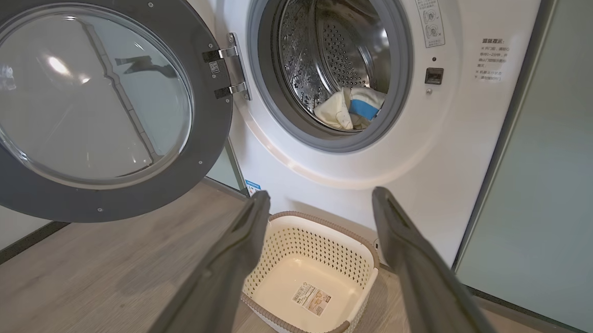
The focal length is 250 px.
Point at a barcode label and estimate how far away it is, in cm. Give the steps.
Pixel: (312, 299)
Opposite edges: (298, 290), (325, 306)
Span in the image = sqrt((325 - 298)**2 + (306 - 290)**2) = 31 px
Actual span ~ 7.4 cm
Distance from the camera = focal length * actual span / span in the image = 250 * 7.4 / 31 = 59.7 cm
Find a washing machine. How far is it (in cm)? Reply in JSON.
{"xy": [142, 73], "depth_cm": 42.2}
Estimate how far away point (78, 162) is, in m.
0.402
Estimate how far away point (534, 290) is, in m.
0.413
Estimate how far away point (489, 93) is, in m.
0.300
